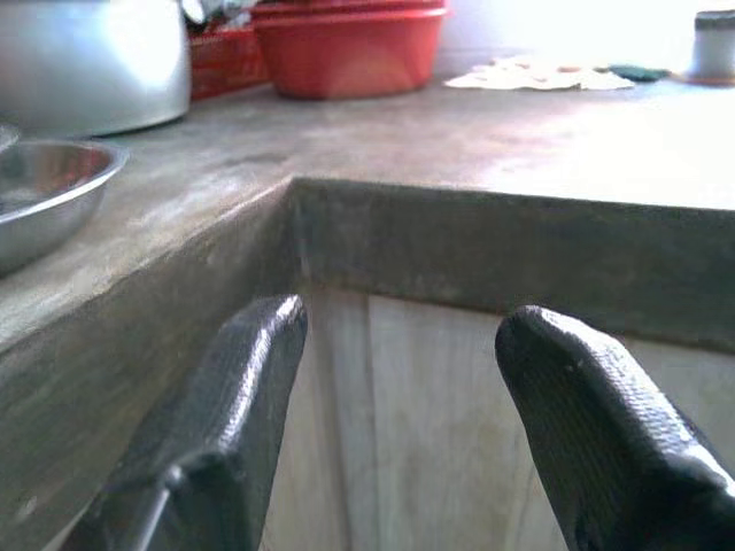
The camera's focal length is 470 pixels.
Pick the nearer of the spot at x=637, y=114 and the spot at x=492, y=183. Answer in JSON.
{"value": "spot at x=492, y=183"}

Pick the nearer of the spot at x=667, y=332 and the spot at x=625, y=74. Answer in JSON.
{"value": "spot at x=667, y=332"}

Pick the nearer of the spot at x=95, y=409 and the spot at x=609, y=234. Answer in JSON.
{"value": "spot at x=95, y=409"}

Determine whether the spot at x=439, y=343 is located at a distance greater than 80 cm from the camera. Answer in JSON.
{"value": false}

Distance of the spot at x=667, y=332 relative to the spot at x=625, y=74? Answer in cm. Answer in JSON.
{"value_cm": 53.6}

